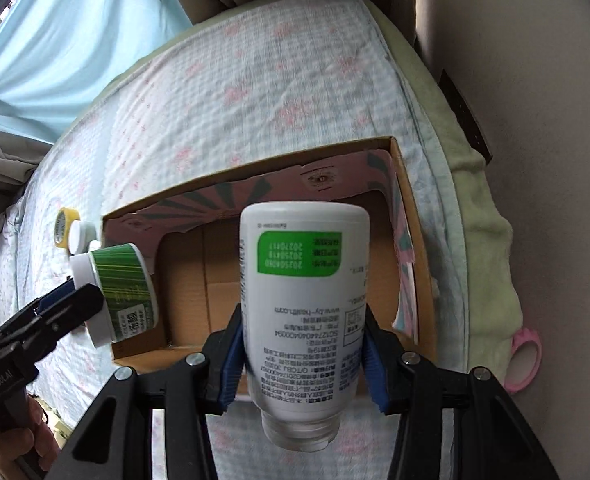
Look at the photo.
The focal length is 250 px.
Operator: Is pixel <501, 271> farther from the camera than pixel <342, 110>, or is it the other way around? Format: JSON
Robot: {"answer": "pixel <342, 110>"}
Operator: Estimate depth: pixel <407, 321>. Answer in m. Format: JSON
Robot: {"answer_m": 0.176}
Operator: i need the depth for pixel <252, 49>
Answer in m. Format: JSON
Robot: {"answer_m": 0.331}
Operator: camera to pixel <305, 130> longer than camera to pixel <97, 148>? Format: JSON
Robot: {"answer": false}
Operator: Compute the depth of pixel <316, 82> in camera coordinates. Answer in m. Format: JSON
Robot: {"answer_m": 0.290}
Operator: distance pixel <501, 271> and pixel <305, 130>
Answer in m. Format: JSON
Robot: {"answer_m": 0.284}
